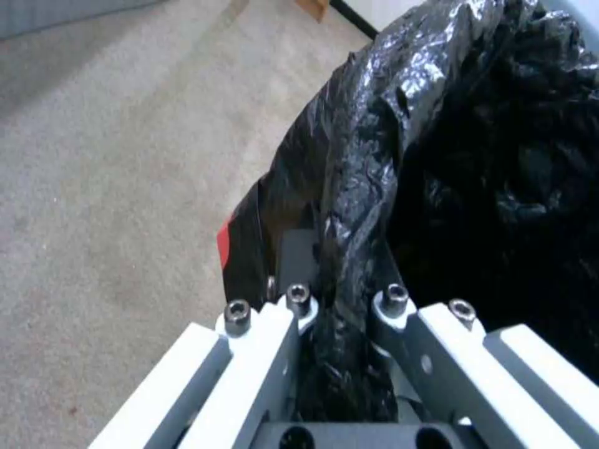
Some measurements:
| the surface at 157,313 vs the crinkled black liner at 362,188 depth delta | 12.3 inches. |
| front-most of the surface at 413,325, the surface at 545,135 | The surface at 413,325. |
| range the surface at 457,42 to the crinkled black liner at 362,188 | 2.6 inches. |
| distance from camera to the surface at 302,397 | 3.8 inches. |
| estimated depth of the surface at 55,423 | 12.3 inches. |
